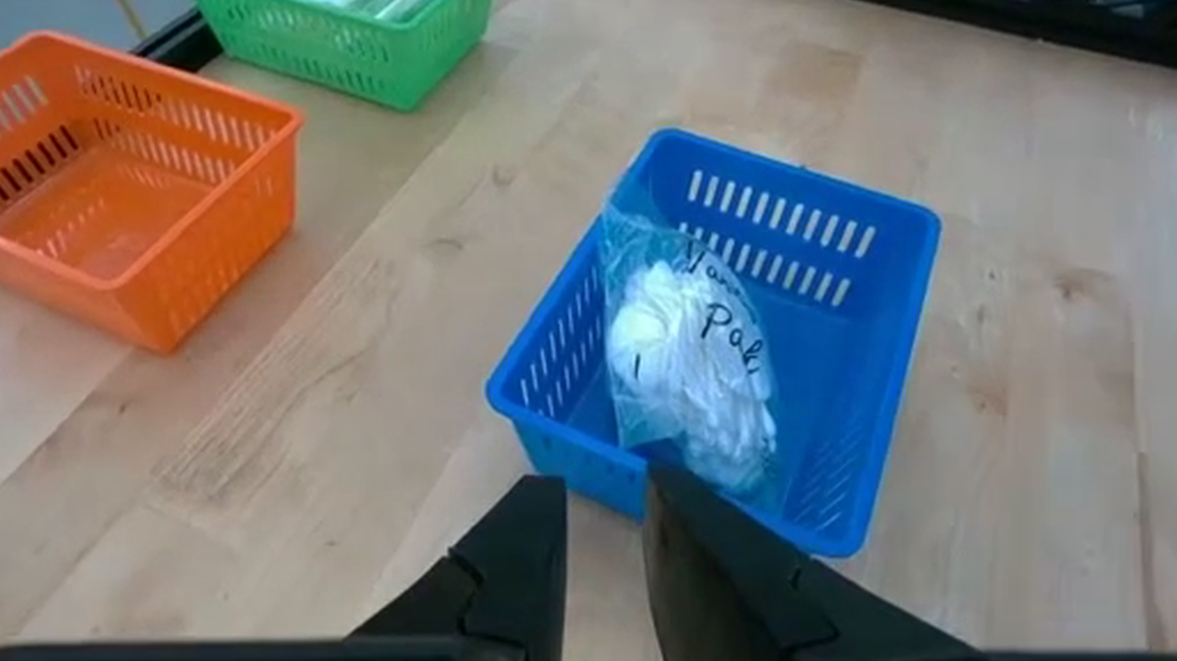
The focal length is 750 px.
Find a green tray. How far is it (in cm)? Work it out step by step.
Pixel: (379, 60)
Edge pixels: (198, 4), (480, 35)
Apparent span = sqrt((480 - 198)^2 + (35 - 4)^2) = 284 px
Physical span: about 15.1 cm
Distance from the camera = focal length * physical span / apparent span = 750 * 15.1 / 284 = 39.9 cm
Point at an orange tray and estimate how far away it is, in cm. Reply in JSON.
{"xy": [83, 168], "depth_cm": 36.0}
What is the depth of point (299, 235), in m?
0.34
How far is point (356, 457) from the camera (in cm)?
27.1
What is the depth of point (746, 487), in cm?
22.9
